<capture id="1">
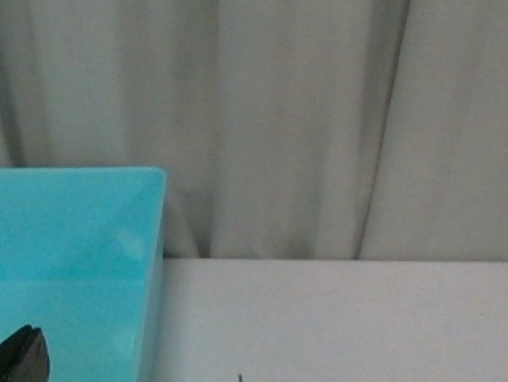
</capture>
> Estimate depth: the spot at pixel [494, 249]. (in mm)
553 millimeters
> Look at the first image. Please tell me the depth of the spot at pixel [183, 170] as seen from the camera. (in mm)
510 millimeters
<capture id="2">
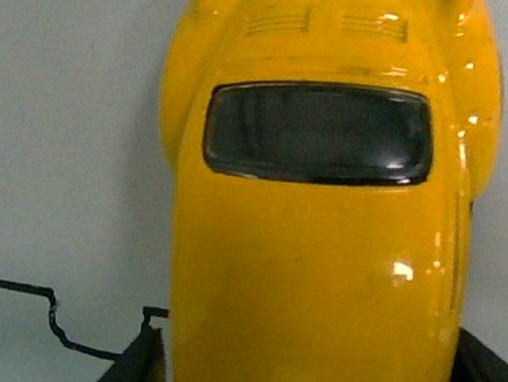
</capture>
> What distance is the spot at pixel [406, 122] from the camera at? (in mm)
75 millimeters
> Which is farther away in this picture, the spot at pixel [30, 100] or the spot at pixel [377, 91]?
the spot at pixel [30, 100]
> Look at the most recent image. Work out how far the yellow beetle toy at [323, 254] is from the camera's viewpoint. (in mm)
75 millimeters
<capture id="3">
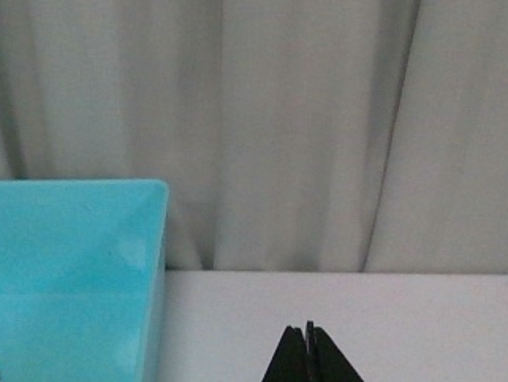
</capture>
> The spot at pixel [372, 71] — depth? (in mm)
442 millimeters
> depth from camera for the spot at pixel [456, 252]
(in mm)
534 millimeters
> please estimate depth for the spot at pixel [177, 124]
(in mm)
470 millimeters
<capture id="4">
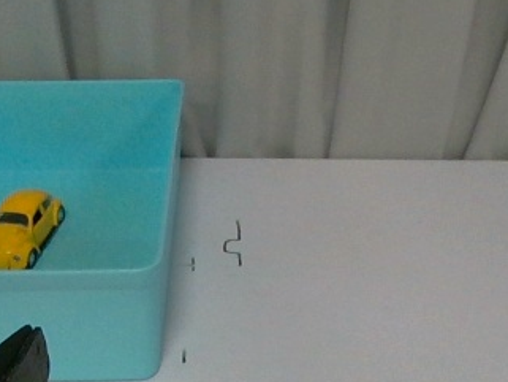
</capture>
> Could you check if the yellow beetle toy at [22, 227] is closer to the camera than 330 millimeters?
no
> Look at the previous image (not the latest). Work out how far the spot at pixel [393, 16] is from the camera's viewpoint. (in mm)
428 millimeters
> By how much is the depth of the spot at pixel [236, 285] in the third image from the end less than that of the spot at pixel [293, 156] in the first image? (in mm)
413 millimeters
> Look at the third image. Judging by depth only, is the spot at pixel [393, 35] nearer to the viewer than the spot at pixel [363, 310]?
yes
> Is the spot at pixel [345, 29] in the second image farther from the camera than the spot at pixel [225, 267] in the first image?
no
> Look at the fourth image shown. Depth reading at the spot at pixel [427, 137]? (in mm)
655 millimeters
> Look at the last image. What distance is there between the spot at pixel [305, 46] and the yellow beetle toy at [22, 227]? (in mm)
302 millimeters
